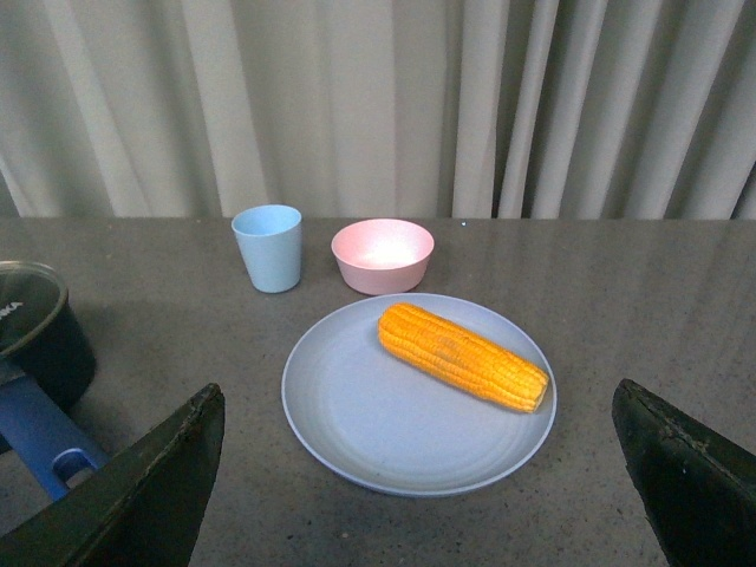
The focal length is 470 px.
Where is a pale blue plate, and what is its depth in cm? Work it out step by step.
Position in the image: (356, 418)
Opposite edges: (281, 395), (560, 395)
Size in the image = 560 - 281 = 279 px
Actual size ~ 22.4 cm
Depth = focal length * actual size / size in the image = 470 * 22.4 / 279 = 37.7 cm
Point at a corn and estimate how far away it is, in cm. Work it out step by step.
Position in the image: (463, 356)
Opposite edges: (379, 318), (543, 397)
Size in the image = sqrt((543 - 379)**2 + (397 - 318)**2) = 182 px
Actual size ~ 15.5 cm
Depth = focal length * actual size / size in the image = 470 * 15.5 / 182 = 40.0 cm
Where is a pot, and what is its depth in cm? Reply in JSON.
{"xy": [38, 337], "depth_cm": 36.6}
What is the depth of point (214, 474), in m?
0.094
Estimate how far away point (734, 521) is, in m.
0.070
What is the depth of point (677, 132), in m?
0.624
